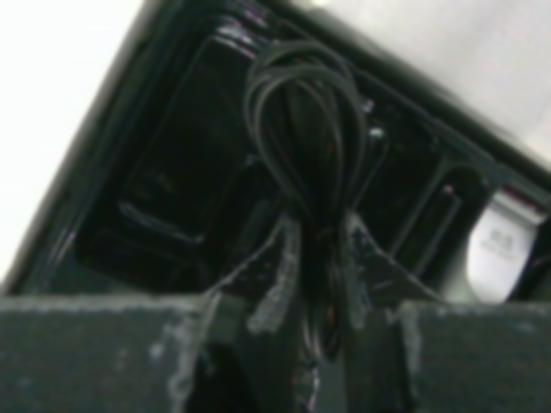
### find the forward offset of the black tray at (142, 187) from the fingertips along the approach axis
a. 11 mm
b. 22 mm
b

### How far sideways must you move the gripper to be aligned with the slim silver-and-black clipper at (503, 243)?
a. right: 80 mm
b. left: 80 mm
a

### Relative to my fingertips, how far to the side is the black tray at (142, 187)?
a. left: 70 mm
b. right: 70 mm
a

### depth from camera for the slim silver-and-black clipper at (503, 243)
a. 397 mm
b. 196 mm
b

